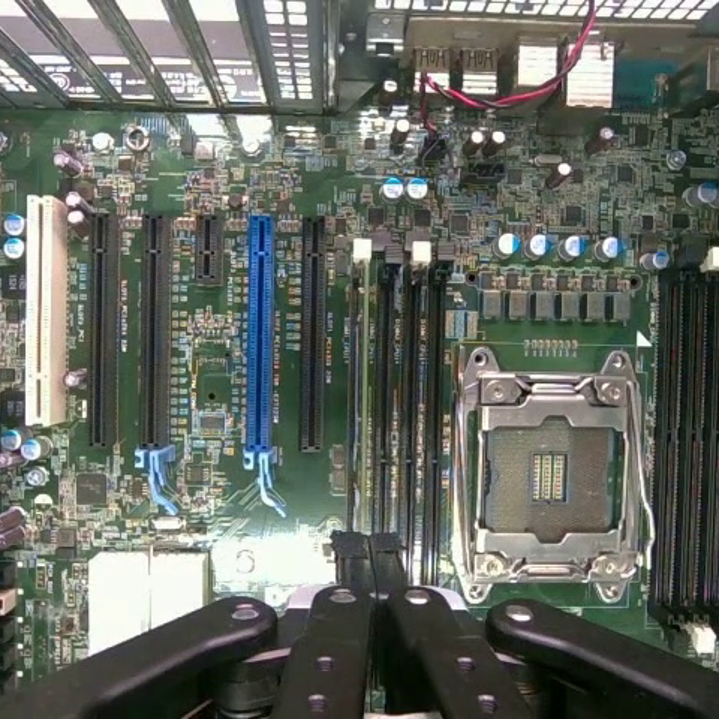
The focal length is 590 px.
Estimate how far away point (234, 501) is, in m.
0.236
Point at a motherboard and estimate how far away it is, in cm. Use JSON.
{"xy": [462, 337], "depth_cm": 23.8}
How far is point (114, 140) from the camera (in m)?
0.233
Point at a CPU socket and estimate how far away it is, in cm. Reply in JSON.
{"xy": [548, 490], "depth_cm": 23.7}
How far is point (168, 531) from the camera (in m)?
0.236
